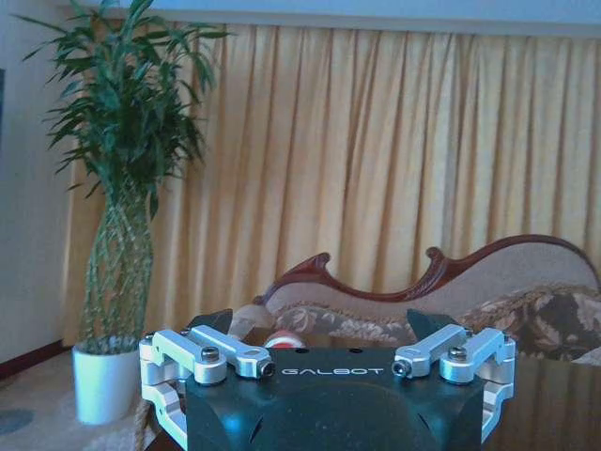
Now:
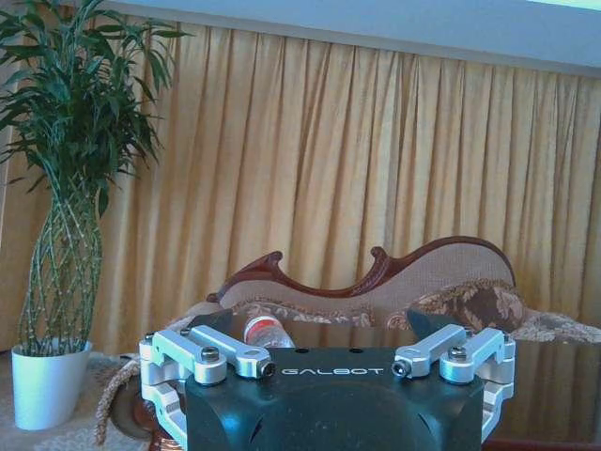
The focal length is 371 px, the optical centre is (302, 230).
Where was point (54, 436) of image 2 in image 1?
[110, 432]
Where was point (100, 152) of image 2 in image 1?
[148, 157]
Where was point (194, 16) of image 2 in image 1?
[239, 16]
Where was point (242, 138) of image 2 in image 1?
[289, 137]
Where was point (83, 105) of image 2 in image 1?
[131, 112]
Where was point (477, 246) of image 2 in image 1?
[551, 246]
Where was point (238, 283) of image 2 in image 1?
[285, 285]
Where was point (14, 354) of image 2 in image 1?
[75, 352]
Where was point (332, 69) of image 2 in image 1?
[382, 58]
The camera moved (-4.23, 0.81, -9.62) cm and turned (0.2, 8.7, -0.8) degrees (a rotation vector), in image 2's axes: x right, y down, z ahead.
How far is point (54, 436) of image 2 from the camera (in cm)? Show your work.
Match in image 1: (110, 432)
Lens distortion: small
Corrected for the turn = (110, 432) rotated by (-0.2, -8.7, 0.8) degrees = (28, 450)
Shift in x = 28 - 54 = -26 px
Pixels from centre = 28 - 302 = -274 px
Depth = (focal length × move right - pixels from centre × move ahead) / shift = (371 × (-4.23) - (-274) × (-9.62)) / (-26) = (-1569.33 - 2635.88) / (-26) = -4205.21 / (-26) = 161.7 cm
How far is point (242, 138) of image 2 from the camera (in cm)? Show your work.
Match in image 1: (289, 137)
Lens distortion: small
Corrected for the turn = (289, 137) rotated by (-0.2, -8.7, 0.8) degrees = (233, 136)
Shift in x = 233 - 242 = -9 px, too small to triangulate
Estimated depth ≈ 253.8 cm
